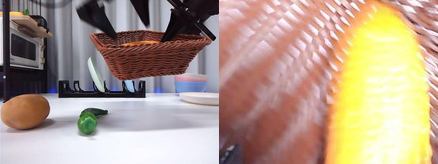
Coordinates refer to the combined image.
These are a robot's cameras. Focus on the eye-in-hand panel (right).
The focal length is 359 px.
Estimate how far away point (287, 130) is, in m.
0.160
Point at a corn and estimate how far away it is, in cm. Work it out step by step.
Position in the image: (378, 156)
Endpoints: (327, 135), (430, 139)
Apparent size = √((430 - 327)² + (139 - 135)²) = 103 px
Physical size ≈ 3.9 cm
Distance from the camera = focal length × physical size / apparent size = 359 × 3.9 / 103 = 13.6 cm
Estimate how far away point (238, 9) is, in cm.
16.6
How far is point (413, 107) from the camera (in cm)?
14.1
